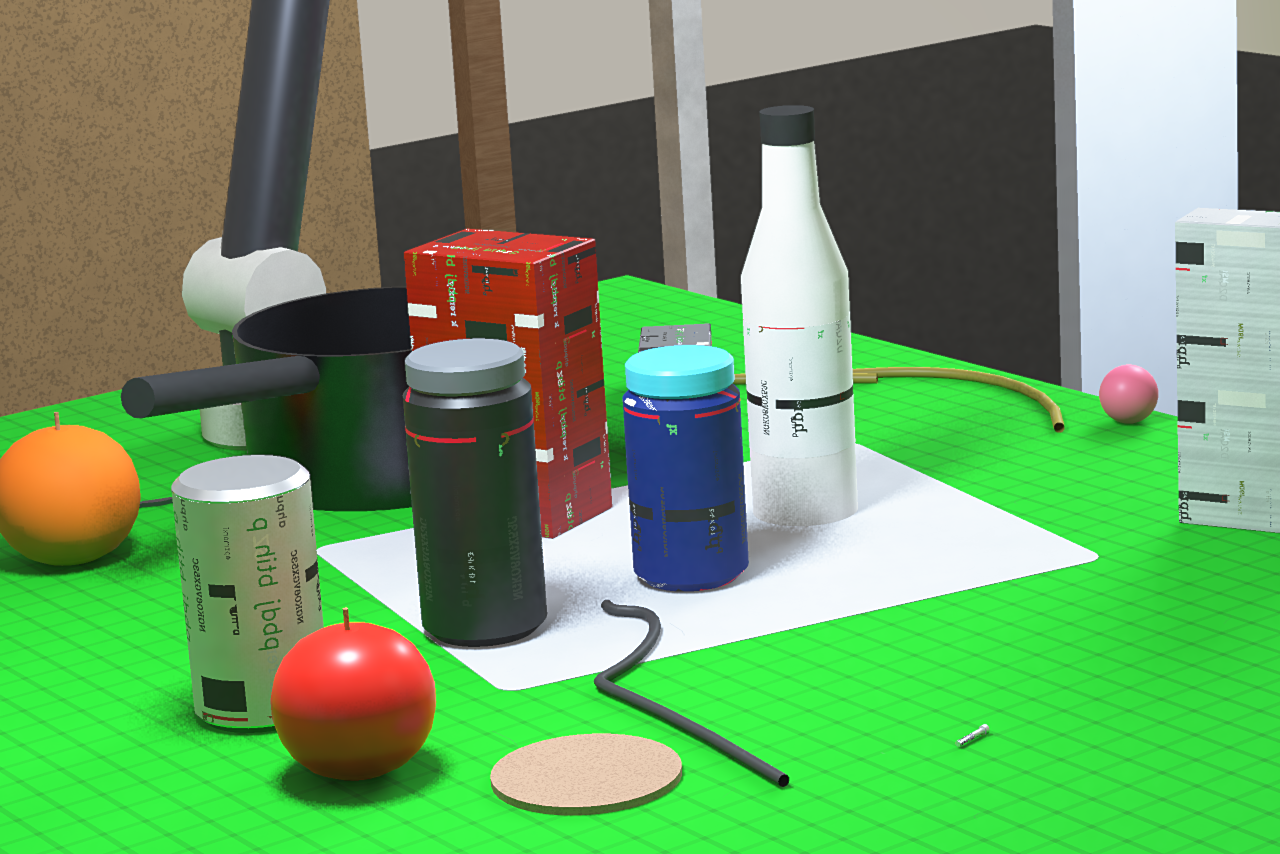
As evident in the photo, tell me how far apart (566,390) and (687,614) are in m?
0.188

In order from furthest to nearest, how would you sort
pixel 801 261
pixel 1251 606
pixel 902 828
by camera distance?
pixel 801 261 → pixel 1251 606 → pixel 902 828

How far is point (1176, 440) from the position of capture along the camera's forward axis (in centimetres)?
189.3

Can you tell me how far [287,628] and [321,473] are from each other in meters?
0.353

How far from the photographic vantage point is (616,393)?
81.51 inches

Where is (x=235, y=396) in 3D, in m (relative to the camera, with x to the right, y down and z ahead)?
(-0.225, -0.017, 1.753)

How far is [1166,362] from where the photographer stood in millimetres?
3347

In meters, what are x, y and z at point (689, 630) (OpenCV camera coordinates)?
(0.025, 0.104, 1.619)

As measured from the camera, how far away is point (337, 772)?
143.1 cm

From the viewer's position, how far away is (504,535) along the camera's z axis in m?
1.595

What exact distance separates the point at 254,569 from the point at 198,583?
30 mm

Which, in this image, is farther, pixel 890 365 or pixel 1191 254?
pixel 890 365

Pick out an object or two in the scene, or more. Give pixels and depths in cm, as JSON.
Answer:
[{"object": "jar", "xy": [474, 492], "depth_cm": 158.5}]

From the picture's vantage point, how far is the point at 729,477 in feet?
5.460

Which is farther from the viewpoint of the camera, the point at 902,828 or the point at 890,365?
the point at 890,365

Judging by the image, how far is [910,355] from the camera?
6.951 ft

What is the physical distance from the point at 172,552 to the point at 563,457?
0.756ft

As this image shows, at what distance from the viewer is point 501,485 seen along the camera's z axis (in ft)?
5.210
